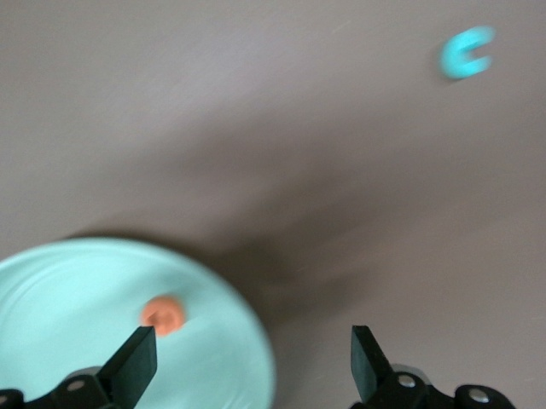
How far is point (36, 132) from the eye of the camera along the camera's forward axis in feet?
0.602

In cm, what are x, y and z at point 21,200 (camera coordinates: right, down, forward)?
(-14.9, -0.4, 19.2)

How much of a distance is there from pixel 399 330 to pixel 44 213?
0.817 ft

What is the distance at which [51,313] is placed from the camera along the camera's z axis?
8.08 inches

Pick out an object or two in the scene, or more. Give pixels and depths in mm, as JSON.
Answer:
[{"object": "green plate", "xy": [51, 290], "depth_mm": 200}]

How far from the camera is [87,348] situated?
0.215 meters

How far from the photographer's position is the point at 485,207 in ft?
0.732

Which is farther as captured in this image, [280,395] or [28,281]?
[280,395]

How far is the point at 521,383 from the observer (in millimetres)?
267

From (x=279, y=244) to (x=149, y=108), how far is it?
0.368 ft

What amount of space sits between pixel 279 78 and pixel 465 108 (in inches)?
4.63

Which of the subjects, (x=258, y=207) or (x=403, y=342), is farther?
(x=403, y=342)

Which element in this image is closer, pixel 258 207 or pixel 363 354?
pixel 363 354

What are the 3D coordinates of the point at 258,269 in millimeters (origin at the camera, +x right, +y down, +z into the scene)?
(-12, 40, 218)

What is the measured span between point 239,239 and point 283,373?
110 millimetres

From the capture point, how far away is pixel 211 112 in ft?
0.623

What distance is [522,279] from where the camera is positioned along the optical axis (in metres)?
0.241

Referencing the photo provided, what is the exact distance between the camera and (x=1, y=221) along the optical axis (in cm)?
19.4
